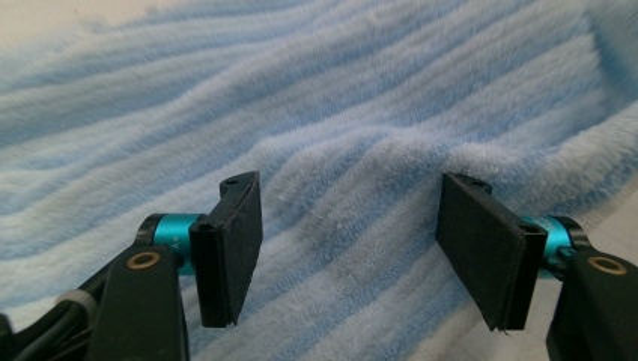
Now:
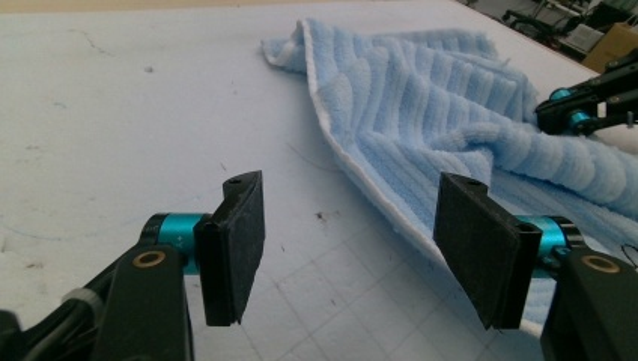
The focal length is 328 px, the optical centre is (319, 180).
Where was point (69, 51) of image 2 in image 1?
out of view
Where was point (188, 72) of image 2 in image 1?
out of view
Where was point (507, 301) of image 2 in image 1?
on the gripper
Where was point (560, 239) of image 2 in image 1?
on the gripper
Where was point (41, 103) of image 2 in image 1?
out of view
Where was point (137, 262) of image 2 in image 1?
on the gripper
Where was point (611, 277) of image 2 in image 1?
on the gripper
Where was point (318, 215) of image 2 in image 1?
hidden
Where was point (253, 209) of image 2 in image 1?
on the gripper
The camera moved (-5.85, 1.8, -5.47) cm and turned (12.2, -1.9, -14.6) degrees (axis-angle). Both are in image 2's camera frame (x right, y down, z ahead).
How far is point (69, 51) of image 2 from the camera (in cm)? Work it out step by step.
Same point in image 1: out of view, so can't triangulate
Depth ≈ 21.2 cm
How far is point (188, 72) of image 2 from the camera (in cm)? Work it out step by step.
Same point in image 1: out of view, so can't triangulate
Depth ≈ 22.6 cm
